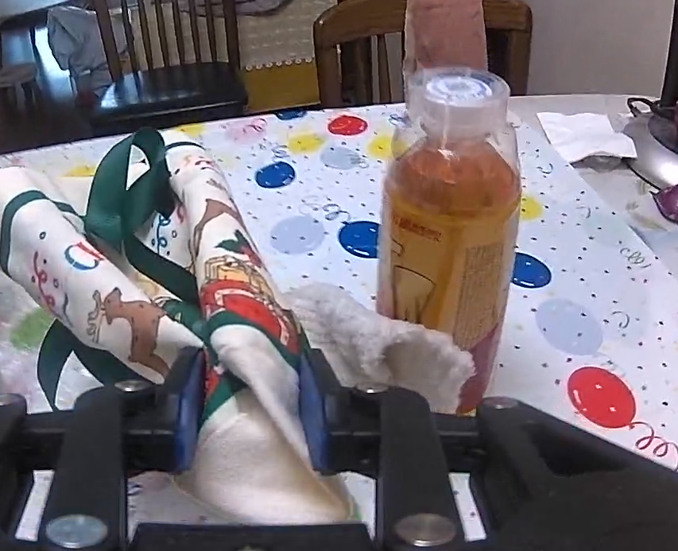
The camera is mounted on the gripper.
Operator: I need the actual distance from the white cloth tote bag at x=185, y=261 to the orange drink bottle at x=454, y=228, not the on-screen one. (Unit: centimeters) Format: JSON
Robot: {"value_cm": 12.2}
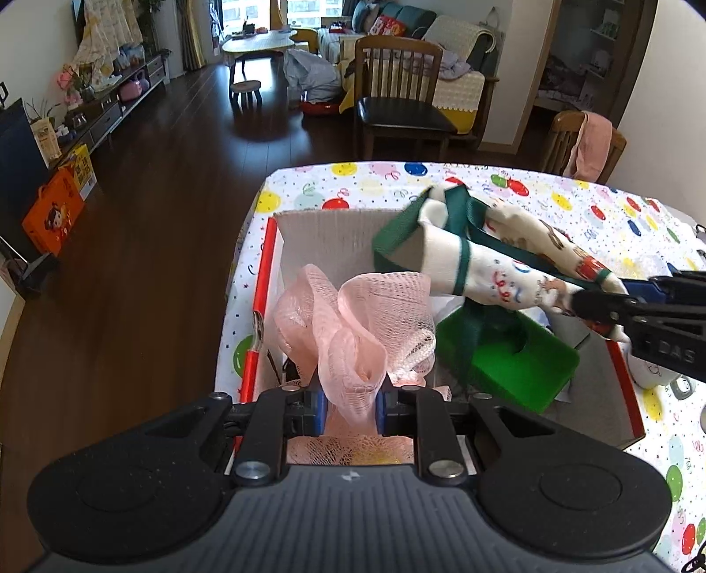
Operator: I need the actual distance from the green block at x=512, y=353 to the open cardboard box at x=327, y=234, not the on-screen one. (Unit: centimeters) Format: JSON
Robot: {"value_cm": 17.7}
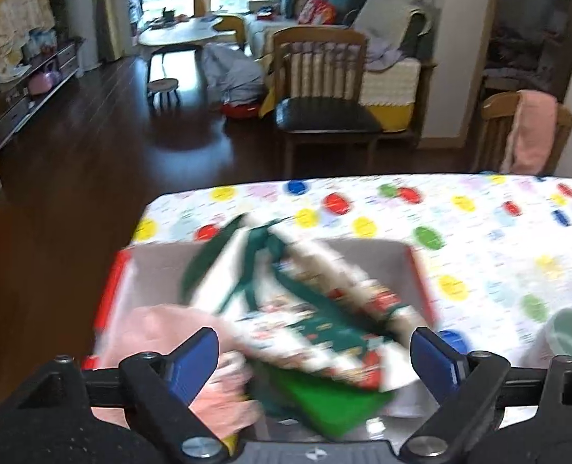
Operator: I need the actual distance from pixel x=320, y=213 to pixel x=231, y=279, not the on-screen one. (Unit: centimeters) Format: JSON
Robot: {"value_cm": 27.5}
